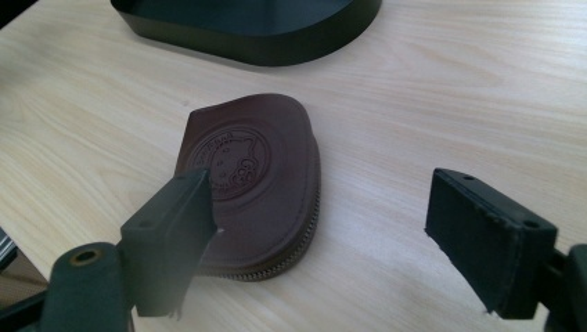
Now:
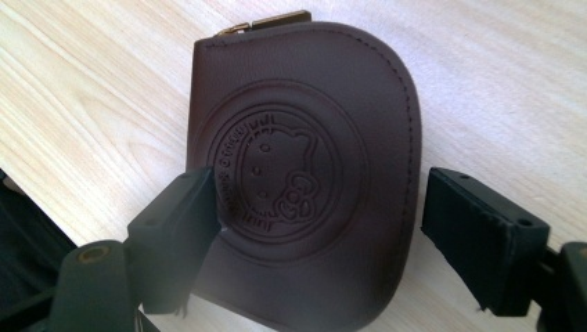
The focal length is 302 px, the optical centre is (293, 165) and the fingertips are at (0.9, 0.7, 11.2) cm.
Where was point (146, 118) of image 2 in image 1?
[146, 175]
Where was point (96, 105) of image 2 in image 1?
[111, 174]
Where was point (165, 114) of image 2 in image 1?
[161, 170]
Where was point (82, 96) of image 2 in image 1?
[102, 170]
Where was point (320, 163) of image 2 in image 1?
[258, 151]
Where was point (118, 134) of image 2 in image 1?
[122, 189]
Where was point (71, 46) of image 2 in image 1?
[104, 143]
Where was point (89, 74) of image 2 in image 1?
[111, 156]
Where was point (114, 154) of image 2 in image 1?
[115, 202]
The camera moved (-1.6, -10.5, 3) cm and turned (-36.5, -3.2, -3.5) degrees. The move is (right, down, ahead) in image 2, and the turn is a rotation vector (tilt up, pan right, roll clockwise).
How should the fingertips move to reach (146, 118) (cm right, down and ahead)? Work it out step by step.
Same point in image 1: (146, 175)
Lens distortion: small
With the camera's turn undone = (146, 175) rotated by (36.5, 3.2, 3.5) degrees = (143, -52)
Shift in y = -52 - 118 = -170 px
Pixels from centre = -52 - 165 = -217 px
Depth = (focal length * move down - pixels from centre * move ahead) / shift = (302 * (-10.5) - (-217) * 3) / (-170) = (-3171 - (-651)) / (-170) = -2520 / (-170) = 14.8 cm
Right of the camera = (x - centre x) * depth / focal length = (146 - 293) * 14.8 / 302 = -7.2 cm
Down from the camera = (y - centre y) * depth / focal length = (118 - 165) * 14.8 / 302 = -2.3 cm
From the fingertips = (right, down, depth) - fingertips = (-7.2, -2.3, 14.8) - (0.9, 0.7, 11.2) = (-8.1, -3.0, 3.6) cm
Would closing now pinch that exact spot? no
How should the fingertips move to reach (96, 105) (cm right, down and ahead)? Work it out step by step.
Same point in image 1: (111, 174)
Lens distortion: small
With the camera's turn undone = (111, 174) rotated by (36.5, 3.2, 3.5) degrees = (102, -55)
Shift in y = -55 - 105 = -160 px
Pixels from centre = -55 - 165 = -220 px
Depth = (focal length * move down - pixels from centre * move ahead) / shift = (302 * (-10.5) - (-220) * 3) / (-160) = (-3171 - (-660)) / (-160) = -2511 / (-160) = 15.7 cm
Right of the camera = (x - centre x) * depth / focal length = (96 - 293) * 15.7 / 302 = -10.2 cm
Down from the camera = (y - centre y) * depth / focal length = (105 - 165) * 15.7 / 302 = -3.1 cm
From the fingertips = (right, down, depth) - fingertips = (-10.2, -3.1, 15.7) - (0.9, 0.7, 11.2) = (-11.1, -3.8, 4.5) cm
Would closing now pinch that exact spot? no
